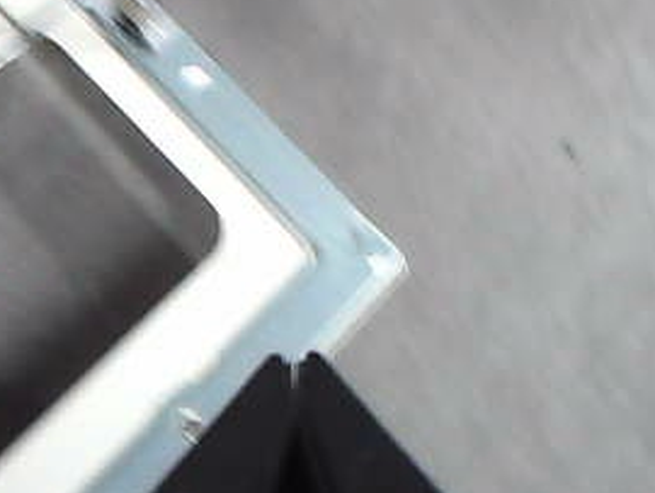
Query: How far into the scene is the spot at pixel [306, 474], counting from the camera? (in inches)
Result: ~4.1 inches
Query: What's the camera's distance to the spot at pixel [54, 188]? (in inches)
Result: ~13.7 inches
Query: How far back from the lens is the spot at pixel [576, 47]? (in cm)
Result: ~46.0 centimeters
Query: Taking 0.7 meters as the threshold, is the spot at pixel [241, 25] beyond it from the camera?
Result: no
